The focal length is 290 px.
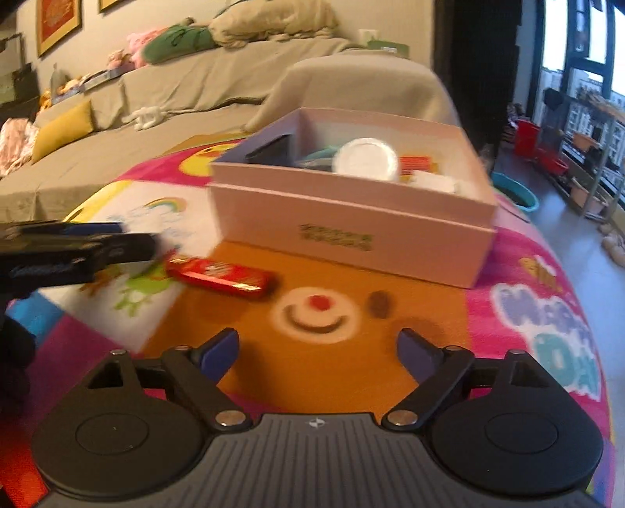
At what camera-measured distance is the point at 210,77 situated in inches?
37.08

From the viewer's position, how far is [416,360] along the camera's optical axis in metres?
0.108

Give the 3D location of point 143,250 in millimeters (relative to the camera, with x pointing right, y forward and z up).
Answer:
(-112, 165, 9)

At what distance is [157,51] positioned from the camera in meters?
0.859

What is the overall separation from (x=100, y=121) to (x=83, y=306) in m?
1.560

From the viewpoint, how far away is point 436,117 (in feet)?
1.254

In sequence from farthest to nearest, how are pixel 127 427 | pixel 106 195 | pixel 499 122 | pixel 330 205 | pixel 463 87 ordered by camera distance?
pixel 499 122 → pixel 463 87 → pixel 106 195 → pixel 330 205 → pixel 127 427

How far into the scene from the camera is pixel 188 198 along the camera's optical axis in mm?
290

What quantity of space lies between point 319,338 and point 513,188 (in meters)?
1.542

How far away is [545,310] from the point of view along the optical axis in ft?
0.554

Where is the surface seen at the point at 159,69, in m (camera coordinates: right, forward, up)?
(-0.696, 0.936, 0.859)

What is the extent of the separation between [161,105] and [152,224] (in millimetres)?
1161

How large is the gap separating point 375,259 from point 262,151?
11.4cm

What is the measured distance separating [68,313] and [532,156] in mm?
2983

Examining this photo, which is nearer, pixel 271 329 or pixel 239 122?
pixel 271 329

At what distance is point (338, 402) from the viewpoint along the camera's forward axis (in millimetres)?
133

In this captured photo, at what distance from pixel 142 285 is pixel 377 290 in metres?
0.173

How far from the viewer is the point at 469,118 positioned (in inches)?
30.36

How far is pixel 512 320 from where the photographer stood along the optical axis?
0.164 metres

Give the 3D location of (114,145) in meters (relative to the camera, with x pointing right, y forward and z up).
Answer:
(-0.711, 0.782, 0.416)

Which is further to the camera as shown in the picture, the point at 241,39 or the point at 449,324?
the point at 241,39

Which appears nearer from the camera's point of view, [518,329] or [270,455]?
[270,455]

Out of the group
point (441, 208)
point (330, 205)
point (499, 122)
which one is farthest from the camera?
point (499, 122)
